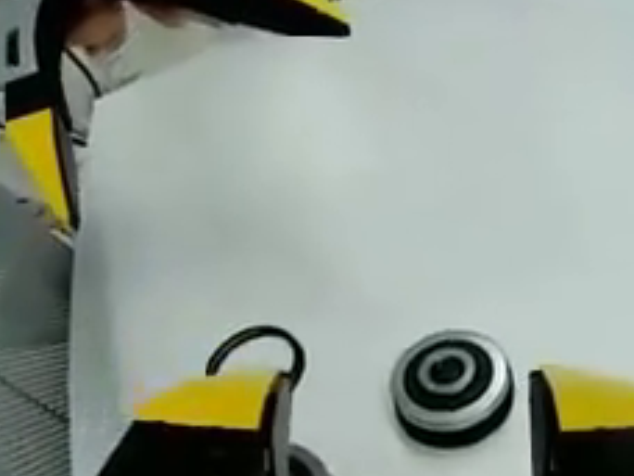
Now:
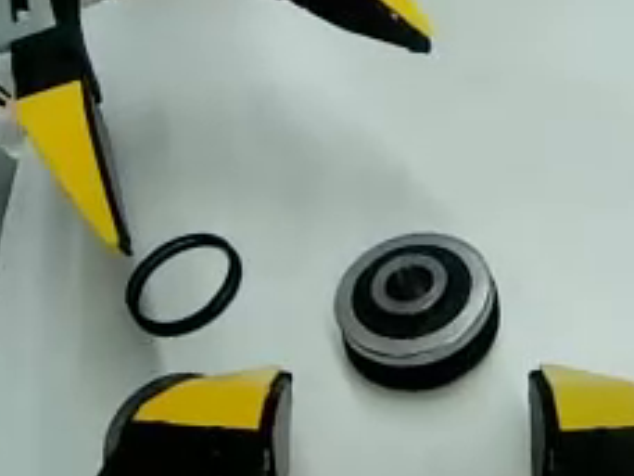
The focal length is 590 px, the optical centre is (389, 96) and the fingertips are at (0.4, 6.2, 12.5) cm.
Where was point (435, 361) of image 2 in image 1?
[467, 427]
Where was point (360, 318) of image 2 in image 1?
[408, 394]
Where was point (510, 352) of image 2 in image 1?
[521, 402]
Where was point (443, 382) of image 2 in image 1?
[472, 442]
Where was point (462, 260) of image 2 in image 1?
[487, 352]
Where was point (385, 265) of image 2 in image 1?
[428, 356]
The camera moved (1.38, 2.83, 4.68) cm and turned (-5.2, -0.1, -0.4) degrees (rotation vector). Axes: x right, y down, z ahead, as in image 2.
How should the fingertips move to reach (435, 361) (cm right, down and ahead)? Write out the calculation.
In image 1: (467, 427)
Lens distortion: too large to triangulate
Depth ≈ 13.4 cm
Right of the camera ≈ 1.1 cm
Down from the camera ≈ 6.5 cm
From the fingertips = (right, down, depth) - fingertips = (1.1, 6.5, 13.4) - (0.4, 6.2, 12.5) = (0.7, 0.3, 0.9) cm
Is that point where the fingertips would close? maybe
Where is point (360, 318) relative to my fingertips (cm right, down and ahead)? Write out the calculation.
In image 1: (408, 394)
Lens distortion: too large to triangulate
Depth ≈ 14.6 cm
Right of the camera ≈ -0.8 cm
Down from the camera ≈ 5.8 cm
From the fingertips = (right, down, depth) - fingertips = (-0.8, 5.8, 14.6) - (0.4, 6.2, 12.5) = (-1.2, -0.4, 2.1) cm
Is that point where the fingertips would close? no
